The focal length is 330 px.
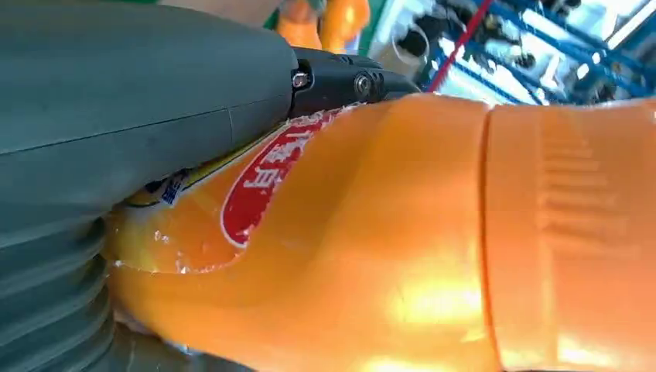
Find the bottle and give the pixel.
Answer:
(387,256)

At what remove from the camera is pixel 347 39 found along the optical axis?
1.824 ft
